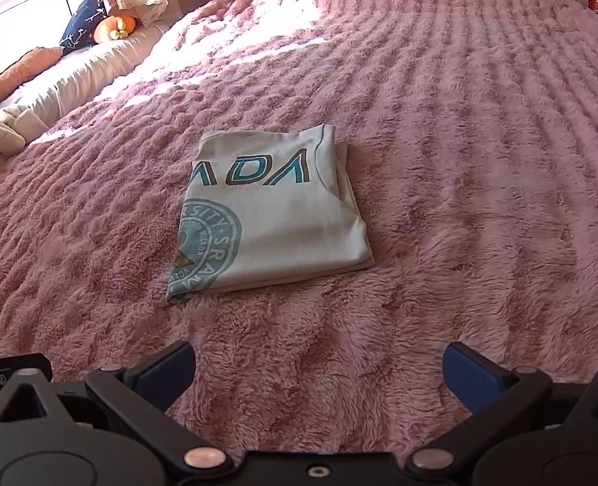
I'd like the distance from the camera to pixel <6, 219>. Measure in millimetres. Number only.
675
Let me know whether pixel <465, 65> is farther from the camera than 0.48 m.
yes
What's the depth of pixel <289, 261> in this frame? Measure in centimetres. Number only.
42.1
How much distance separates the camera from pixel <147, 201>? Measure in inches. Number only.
22.4
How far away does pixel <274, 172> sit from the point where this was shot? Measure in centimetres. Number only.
55.3
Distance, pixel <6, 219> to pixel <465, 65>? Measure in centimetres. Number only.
112.5
